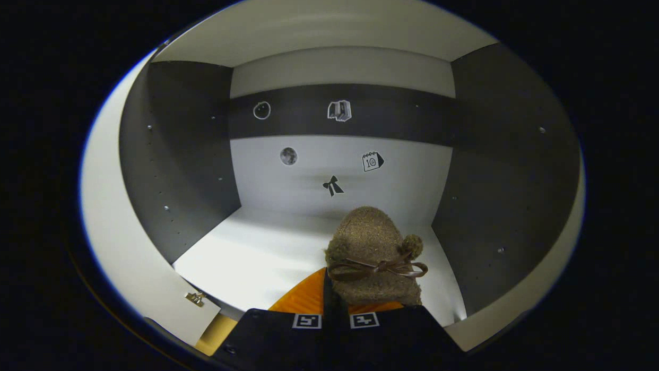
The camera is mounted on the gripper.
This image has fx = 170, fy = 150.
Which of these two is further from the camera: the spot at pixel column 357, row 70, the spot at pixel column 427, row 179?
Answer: The spot at pixel column 427, row 179
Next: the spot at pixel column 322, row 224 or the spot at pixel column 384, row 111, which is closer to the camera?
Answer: The spot at pixel column 384, row 111
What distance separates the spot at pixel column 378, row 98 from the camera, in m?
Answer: Approximately 0.271 m
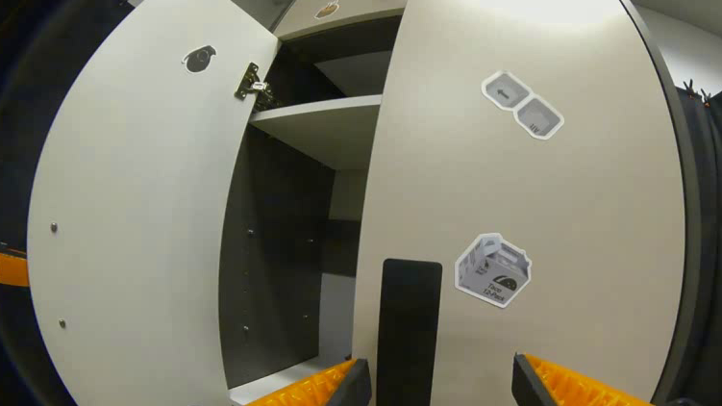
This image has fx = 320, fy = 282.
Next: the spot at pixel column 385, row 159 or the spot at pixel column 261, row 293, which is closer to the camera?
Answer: The spot at pixel column 385, row 159
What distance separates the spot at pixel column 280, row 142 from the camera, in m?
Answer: Approximately 0.497 m
